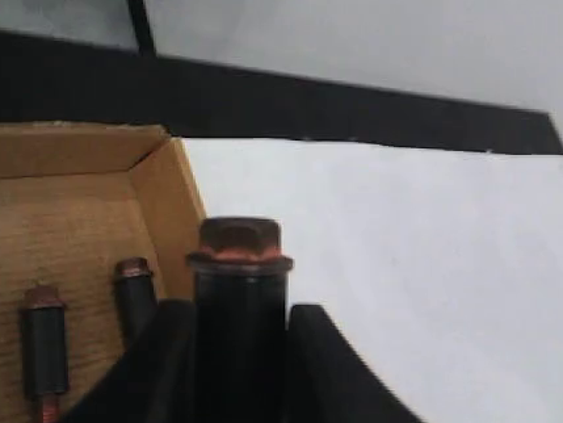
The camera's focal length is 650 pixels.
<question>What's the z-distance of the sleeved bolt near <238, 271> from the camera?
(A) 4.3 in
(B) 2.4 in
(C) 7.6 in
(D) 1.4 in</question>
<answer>(A)</answer>
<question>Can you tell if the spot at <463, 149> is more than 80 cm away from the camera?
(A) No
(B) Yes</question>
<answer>(A)</answer>
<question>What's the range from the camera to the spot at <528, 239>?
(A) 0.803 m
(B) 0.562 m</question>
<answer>(B)</answer>
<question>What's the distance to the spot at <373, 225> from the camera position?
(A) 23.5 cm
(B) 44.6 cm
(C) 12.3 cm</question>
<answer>(B)</answer>
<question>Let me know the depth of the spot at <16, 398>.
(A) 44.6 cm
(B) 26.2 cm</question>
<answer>(B)</answer>
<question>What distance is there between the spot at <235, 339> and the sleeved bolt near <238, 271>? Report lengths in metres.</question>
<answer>0.011 m</answer>
